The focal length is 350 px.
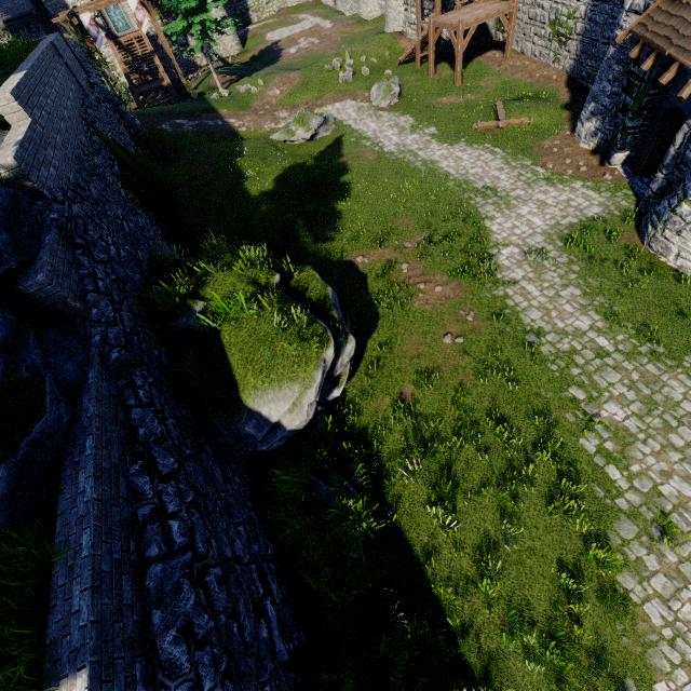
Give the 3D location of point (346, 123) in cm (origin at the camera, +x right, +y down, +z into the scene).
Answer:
(4, -1497, 2331)

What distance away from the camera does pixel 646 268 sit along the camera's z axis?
37.5 feet

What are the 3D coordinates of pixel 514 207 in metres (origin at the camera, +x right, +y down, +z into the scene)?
(7.14, -5.82, 14.60)

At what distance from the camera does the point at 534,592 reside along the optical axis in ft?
23.2

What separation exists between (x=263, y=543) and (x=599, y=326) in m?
11.0

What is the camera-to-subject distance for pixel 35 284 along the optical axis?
6270mm

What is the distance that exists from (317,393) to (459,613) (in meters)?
5.25

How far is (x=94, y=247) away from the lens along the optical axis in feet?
27.5

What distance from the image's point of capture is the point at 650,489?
7758 millimetres

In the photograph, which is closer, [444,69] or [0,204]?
[0,204]

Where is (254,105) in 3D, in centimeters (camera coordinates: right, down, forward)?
(-732, -1927, 2772)

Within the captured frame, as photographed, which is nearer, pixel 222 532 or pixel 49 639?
pixel 49 639

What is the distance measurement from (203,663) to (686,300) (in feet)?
47.9

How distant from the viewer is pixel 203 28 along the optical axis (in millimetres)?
27578

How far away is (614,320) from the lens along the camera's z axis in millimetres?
10492

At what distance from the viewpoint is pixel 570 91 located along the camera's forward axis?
63.4 ft

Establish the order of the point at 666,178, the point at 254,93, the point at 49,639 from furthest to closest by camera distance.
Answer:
the point at 254,93 > the point at 666,178 > the point at 49,639

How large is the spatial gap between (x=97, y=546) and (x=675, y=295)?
50.1ft

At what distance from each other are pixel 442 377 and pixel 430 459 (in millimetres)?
2549

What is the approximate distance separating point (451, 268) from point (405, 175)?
7557mm

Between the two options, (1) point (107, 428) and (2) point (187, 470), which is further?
(2) point (187, 470)

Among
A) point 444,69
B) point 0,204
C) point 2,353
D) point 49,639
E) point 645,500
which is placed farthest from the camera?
point 444,69

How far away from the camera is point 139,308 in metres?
8.61
